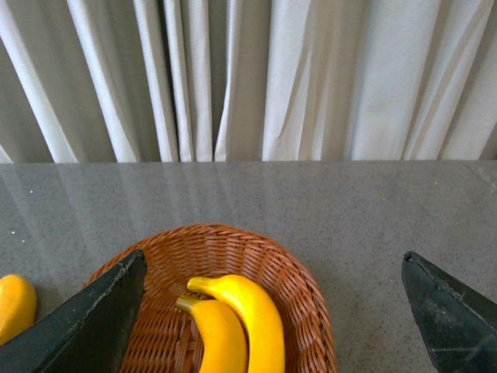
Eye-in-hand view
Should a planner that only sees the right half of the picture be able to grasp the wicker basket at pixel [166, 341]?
No
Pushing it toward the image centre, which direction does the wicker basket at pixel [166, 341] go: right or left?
Right
